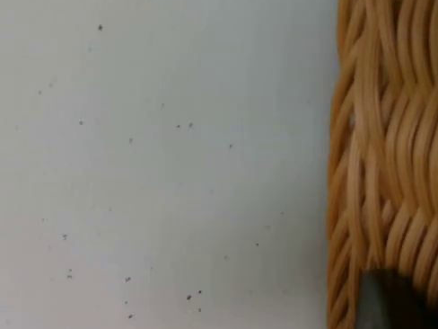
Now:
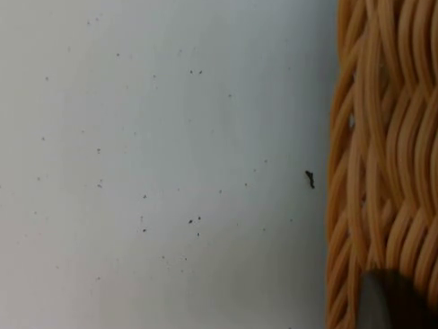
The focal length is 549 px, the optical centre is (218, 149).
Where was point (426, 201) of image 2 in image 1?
moved
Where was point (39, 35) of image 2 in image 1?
out of view
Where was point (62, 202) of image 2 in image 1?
[13, 304]
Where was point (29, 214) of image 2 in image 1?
out of view
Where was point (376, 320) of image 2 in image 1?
on the gripper
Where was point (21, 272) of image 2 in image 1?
out of view
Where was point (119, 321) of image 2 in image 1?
out of view
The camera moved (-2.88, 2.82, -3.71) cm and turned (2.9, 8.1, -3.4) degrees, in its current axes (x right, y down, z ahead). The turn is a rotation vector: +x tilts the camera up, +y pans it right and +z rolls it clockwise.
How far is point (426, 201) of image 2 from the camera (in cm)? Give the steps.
In image 1: it moved, so can't triangulate
Depth: about 11.2 cm
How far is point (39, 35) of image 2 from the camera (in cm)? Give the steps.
In image 1: out of view, so can't triangulate
Depth: about 16.6 cm
